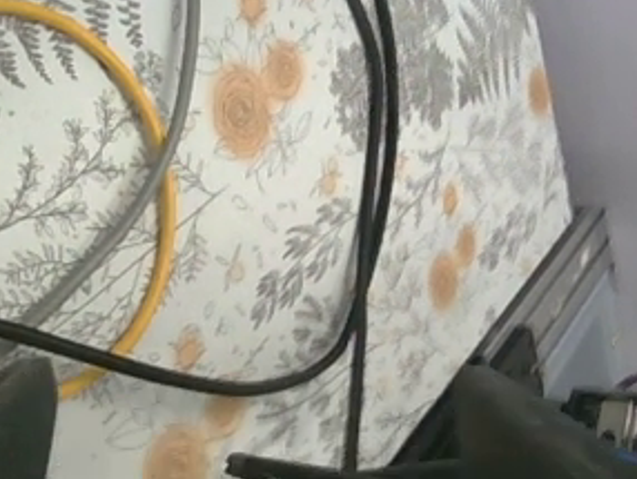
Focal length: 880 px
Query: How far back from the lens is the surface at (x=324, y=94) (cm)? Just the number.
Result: 47.9
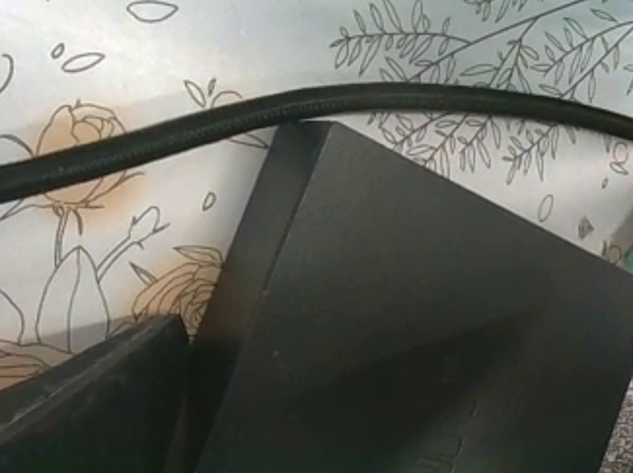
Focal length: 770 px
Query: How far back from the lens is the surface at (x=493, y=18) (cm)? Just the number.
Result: 18.0
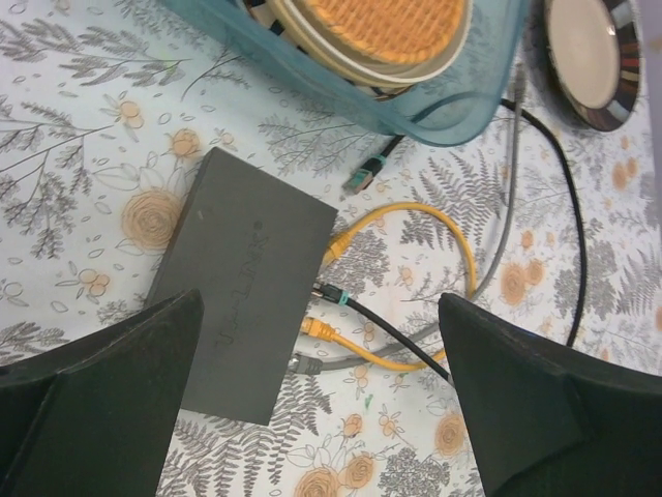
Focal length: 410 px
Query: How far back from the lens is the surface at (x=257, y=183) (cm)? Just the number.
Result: 26.9
